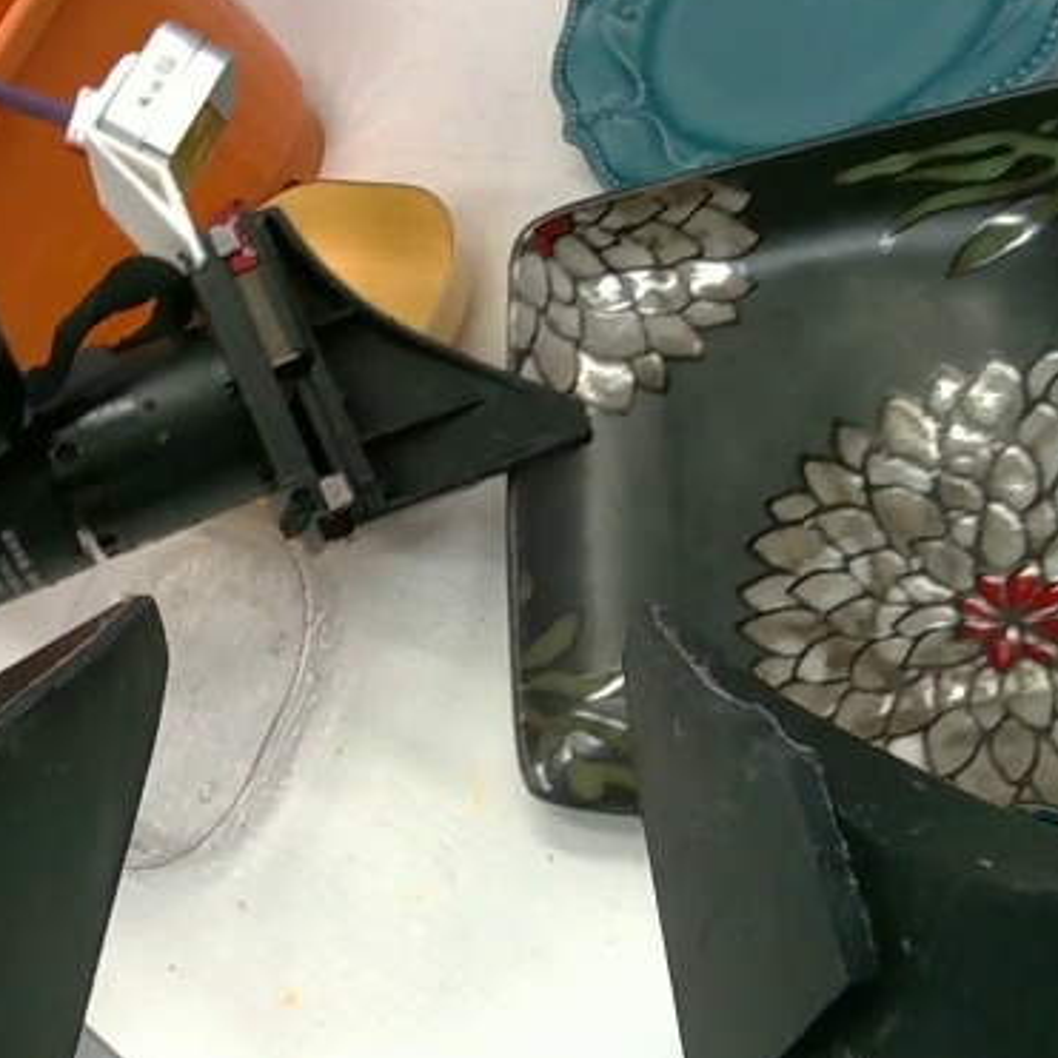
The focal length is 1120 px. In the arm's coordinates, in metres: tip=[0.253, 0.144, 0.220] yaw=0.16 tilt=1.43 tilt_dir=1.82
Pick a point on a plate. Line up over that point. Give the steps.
Plate: pixel (896, 486)
Where the gripper would land: (830, 886)
Error right in the picture: about 0.040 m
Error up in the picture: about 0.105 m
Picture right, in the arm's axes = (cos(yaw), sin(yaw)) = (cos(0.16), sin(0.16)) = (0.987, 0.159)
Picture up, in the arm's axes = (-sin(yaw), cos(yaw)) = (-0.159, 0.987)
Move = error right * picture right + error up * picture up = 0.040 * (0.987, 0.159) + 0.105 * (-0.159, 0.987) = (0.023, 0.110) m
Goal = tip + move = (0.253, 0.144) + (0.023, 0.110) = (0.276, 0.254) m
Length of the move = sqrt(0.023^2 + 0.110^2) = 0.112 m
Lined up already (within 0.02 m)? 0.112 >= 0.02, so no
